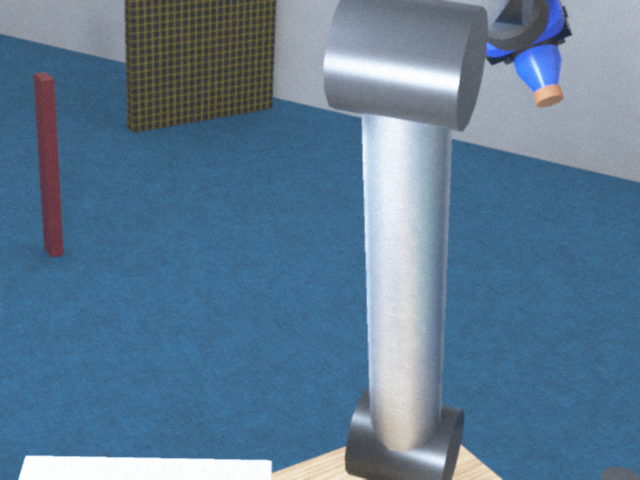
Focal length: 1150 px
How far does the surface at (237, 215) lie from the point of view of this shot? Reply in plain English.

The surface at (237, 215) is at a depth of 3.14 m.

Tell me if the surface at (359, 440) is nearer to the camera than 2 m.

yes

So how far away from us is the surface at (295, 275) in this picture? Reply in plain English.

Judging by eye, the surface at (295, 275) is 2.86 m from the camera.

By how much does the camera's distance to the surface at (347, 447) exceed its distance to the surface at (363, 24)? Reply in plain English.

Taking the surface at (363, 24) as the reference, the surface at (347, 447) is farther away by 0.28 m.

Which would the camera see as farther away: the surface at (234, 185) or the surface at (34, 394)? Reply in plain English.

Measured from the camera, the farther of the surface at (234, 185) and the surface at (34, 394) is the surface at (234, 185).

